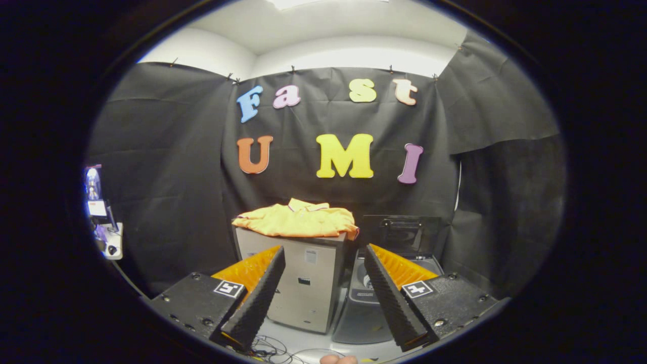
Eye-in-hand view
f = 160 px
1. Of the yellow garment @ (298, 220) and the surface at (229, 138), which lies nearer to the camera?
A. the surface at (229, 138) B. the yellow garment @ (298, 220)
B
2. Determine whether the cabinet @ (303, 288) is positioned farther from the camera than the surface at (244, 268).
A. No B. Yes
B
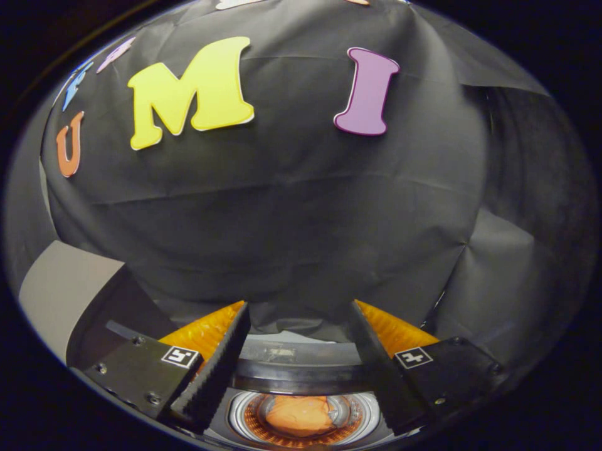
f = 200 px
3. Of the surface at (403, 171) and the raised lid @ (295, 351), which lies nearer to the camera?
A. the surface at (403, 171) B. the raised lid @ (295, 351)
B
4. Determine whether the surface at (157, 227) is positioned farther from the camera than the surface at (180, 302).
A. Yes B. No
B
